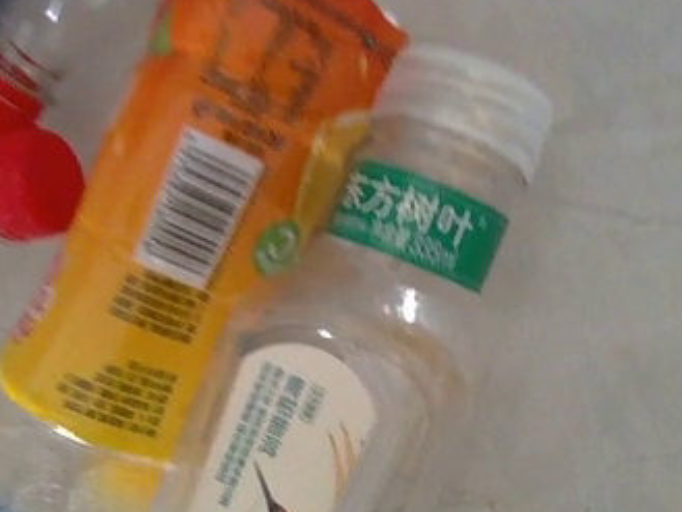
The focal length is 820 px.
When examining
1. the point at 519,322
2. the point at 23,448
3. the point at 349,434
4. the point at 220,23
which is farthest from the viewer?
the point at 23,448

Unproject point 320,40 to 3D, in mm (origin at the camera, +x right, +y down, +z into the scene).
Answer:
(-5, -49, 191)

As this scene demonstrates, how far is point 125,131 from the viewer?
0.195 meters

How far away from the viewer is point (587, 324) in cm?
20.9

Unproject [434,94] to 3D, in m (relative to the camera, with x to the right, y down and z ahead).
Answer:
(0.021, -0.036, 0.188)

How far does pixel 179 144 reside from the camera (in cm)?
18.9

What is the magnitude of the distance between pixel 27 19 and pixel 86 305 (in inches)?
4.49

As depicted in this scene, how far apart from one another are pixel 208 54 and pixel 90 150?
82 millimetres

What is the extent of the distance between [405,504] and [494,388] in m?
0.057

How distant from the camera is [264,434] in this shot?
0.171 meters

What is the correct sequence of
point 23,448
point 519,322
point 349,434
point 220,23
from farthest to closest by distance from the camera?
point 23,448 → point 519,322 → point 220,23 → point 349,434

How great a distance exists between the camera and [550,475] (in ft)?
0.675

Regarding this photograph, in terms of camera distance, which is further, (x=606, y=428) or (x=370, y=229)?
(x=606, y=428)

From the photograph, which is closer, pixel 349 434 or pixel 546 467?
pixel 349 434

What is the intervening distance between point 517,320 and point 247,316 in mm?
73

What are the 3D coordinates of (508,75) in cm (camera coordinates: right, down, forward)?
(3.8, -4.1, 19.2)

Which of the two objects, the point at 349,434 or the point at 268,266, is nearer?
the point at 349,434

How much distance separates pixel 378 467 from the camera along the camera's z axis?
16.4cm

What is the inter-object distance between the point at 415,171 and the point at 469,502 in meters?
0.090

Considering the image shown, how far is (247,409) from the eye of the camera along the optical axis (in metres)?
0.173

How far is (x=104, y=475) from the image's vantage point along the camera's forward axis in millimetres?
214

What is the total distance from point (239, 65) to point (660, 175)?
10.8 cm

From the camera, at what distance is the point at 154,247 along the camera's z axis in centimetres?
19.0
